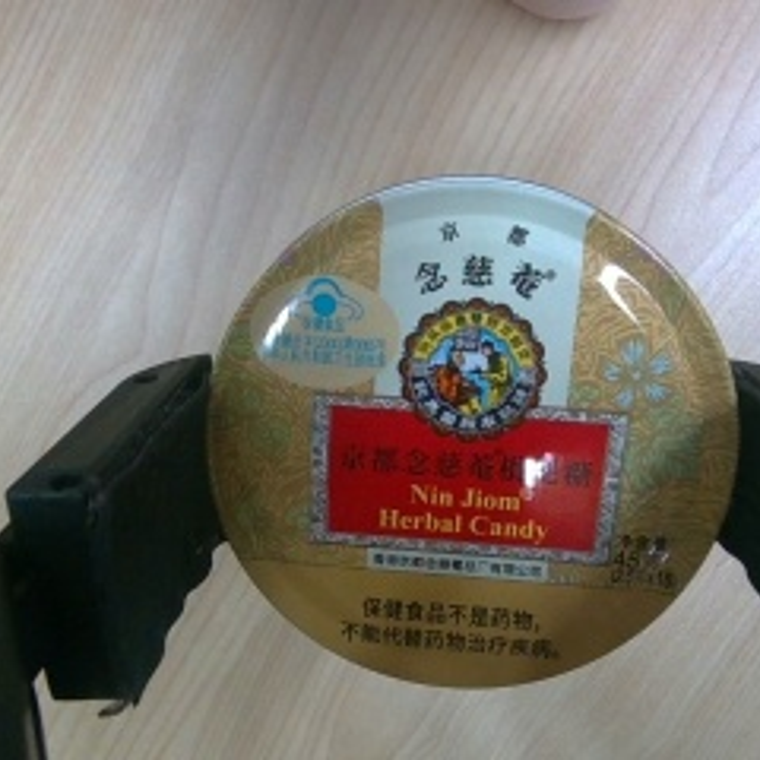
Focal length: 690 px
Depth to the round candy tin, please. 0.085 m
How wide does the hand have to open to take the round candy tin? 0.066 m
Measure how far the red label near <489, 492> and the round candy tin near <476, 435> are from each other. 0.008 m
